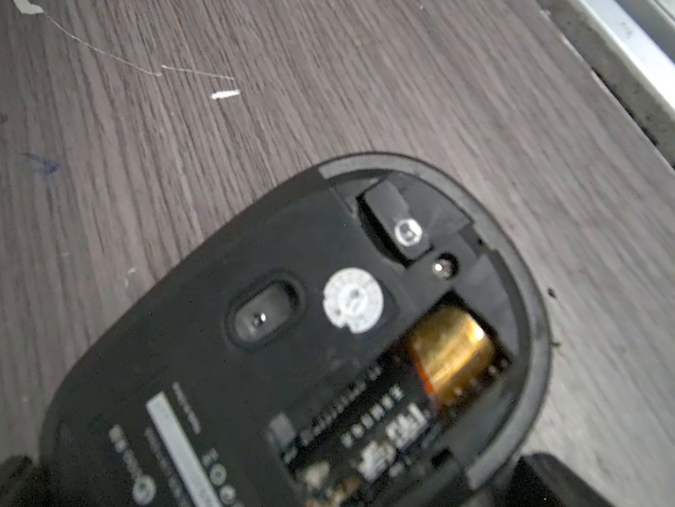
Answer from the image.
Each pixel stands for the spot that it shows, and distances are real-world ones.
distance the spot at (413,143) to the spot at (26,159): 10.8 centimeters
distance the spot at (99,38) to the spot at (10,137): 4.0 centimeters
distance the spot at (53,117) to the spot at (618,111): 15.7 centimeters
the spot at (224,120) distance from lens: 13.5 centimeters
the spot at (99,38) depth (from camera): 14.4 centimeters
